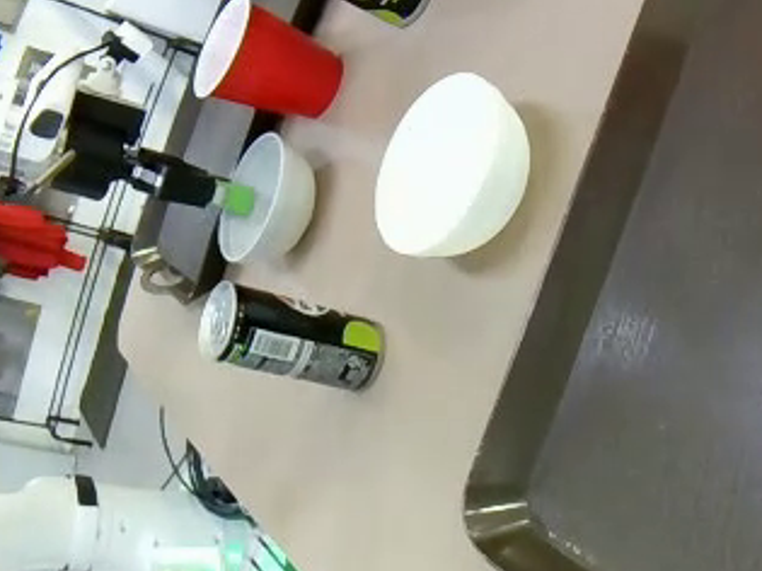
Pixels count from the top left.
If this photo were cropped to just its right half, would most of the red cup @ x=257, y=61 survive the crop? no
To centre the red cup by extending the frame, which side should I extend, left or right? left
